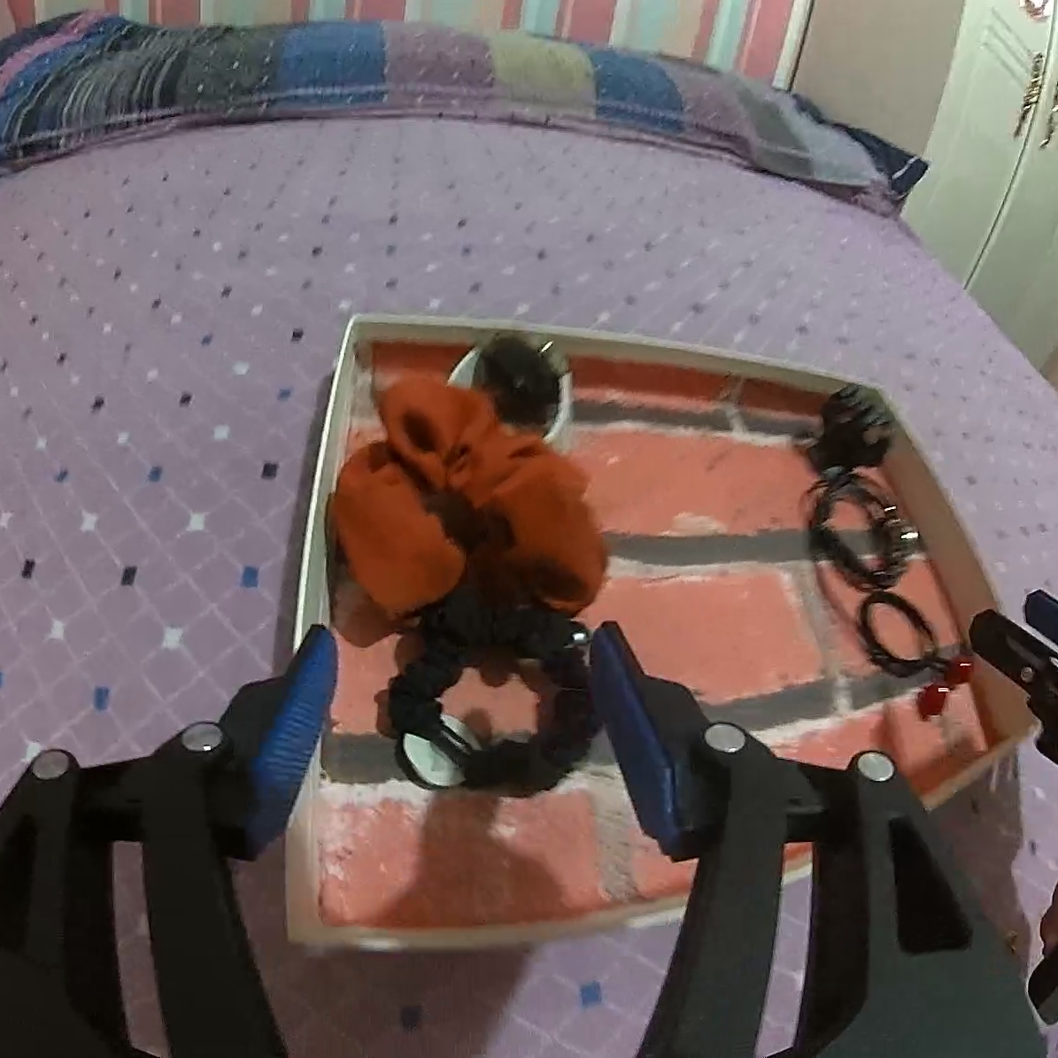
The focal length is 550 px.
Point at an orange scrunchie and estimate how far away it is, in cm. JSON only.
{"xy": [446, 476], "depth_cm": 17.4}
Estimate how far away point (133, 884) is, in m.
0.112
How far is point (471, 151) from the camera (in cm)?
55.7
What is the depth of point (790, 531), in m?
0.230
